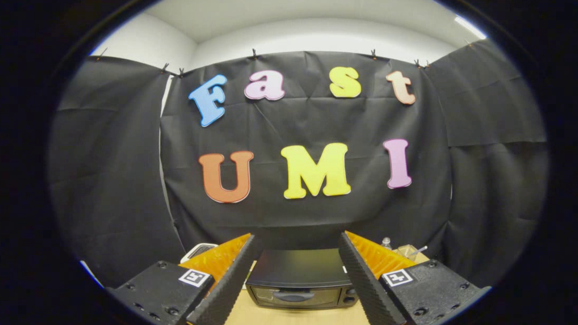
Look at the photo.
Relative to the camera, is the curved handle near (293, 295) nearer than the spot at (297, 104)? Answer yes or no. Yes
Report the point-to-point distance between the curved handle near (293, 295) and the spot at (243, 119). [cm] Just the number. 92.5
For the spot at (335, 91) and the spot at (279, 288), whose distance to the camera is larger? spot at (335, 91)
Estimate depth: the spot at (216, 118). [cm] Just the number. 89.0
what is distance of the spot at (243, 119) to the camera
[cm] Just the number. 88.7
What's the range from the camera to the spot at (256, 107) (cm)? Just the number. 89.0
Can you tell how far the spot at (295, 208) is from the camera (cm)? Just the number. 84.4
What is the distance between the spot at (279, 288) and the spot at (256, 107), measured point to point (cm)? Just the number. 94.1
